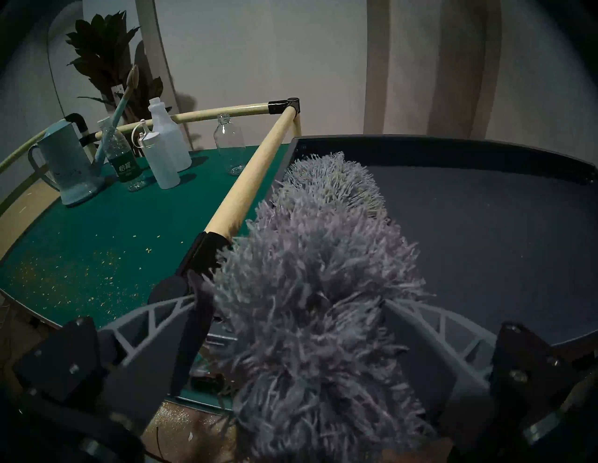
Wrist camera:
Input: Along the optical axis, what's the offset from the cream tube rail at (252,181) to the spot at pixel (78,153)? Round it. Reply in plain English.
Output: From the camera, the spot at pixel (78,153) is more distant than the cream tube rail at (252,181) by 0.25 m.
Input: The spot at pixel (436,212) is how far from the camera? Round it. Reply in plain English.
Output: The spot at pixel (436,212) lies at roughly 0.30 m from the camera.
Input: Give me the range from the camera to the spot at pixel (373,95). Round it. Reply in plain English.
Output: The depth of the spot at pixel (373,95) is 1.41 m.
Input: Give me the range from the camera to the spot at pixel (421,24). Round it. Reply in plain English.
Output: The distance between the camera and the spot at pixel (421,24) comes out to 1.08 m.
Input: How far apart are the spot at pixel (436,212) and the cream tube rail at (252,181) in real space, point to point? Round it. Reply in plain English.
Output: The actual distance between the spot at pixel (436,212) and the cream tube rail at (252,181) is close to 0.25 m.
